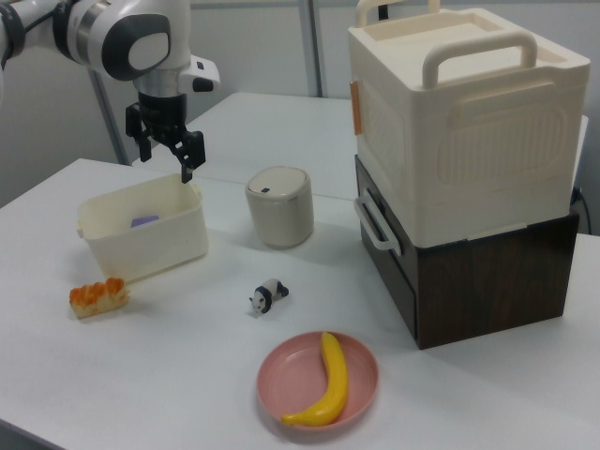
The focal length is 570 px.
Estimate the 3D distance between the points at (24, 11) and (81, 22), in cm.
7.1
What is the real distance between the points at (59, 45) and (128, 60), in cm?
10.4
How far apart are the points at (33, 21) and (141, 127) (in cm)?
28.1
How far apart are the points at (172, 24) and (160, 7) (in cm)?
3.3
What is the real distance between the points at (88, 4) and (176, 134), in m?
0.245
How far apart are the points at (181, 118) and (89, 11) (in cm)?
22.6
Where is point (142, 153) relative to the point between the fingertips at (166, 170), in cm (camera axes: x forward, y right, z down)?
-0.7, -4.1, -2.9
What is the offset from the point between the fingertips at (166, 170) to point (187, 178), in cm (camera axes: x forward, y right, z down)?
-2.9, 4.2, 1.7
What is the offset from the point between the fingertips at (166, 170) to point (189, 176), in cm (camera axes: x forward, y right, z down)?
-3.0, 4.7, 1.4
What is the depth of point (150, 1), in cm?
74.8
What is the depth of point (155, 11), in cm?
75.6
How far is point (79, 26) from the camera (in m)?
0.725
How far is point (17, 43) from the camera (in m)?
0.723
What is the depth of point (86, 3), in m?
0.732
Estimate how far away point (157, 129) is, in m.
0.939
